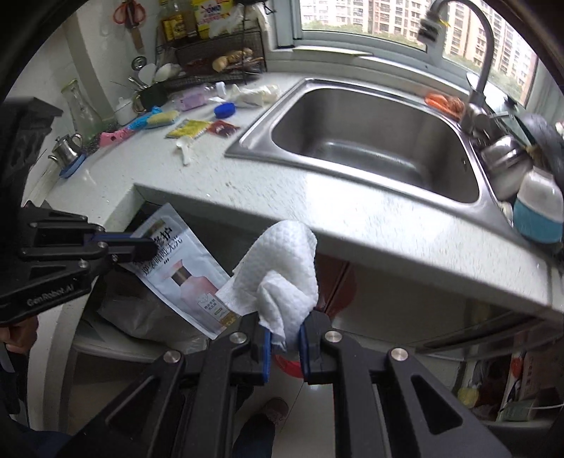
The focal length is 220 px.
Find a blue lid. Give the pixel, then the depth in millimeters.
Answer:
[224,110], 337 millimeters

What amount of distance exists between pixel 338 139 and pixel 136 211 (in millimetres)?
538

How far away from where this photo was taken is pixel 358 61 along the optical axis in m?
0.460

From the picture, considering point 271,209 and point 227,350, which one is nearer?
point 227,350

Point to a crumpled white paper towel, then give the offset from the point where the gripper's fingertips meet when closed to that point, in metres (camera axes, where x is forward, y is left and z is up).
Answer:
[282,275], offset (-0.023, 0.002, 0.019)

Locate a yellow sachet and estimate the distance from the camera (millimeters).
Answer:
(189, 128), 341 millimeters

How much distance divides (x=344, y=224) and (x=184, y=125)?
361 millimetres

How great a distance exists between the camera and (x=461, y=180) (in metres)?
0.317

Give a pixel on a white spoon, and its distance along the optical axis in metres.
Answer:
(185, 148), 0.305 metres

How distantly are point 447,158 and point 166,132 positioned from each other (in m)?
0.642

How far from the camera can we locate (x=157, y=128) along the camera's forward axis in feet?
1.251

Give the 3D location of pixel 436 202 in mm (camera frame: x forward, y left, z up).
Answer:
(231, -202, 49)

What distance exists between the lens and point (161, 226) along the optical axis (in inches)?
6.44

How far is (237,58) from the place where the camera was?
43.2cm

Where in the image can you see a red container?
(289, 363)

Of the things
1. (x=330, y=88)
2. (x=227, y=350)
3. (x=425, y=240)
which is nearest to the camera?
(x=227, y=350)

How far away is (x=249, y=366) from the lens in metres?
0.069

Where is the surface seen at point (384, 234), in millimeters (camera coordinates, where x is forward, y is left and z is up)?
(205, -103, 5)

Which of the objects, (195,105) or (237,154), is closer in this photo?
(237,154)

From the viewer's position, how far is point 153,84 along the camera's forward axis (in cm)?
42.2

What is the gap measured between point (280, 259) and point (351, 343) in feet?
0.176

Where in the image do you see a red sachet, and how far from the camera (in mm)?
[221, 128], 325 mm

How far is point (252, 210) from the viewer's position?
221mm
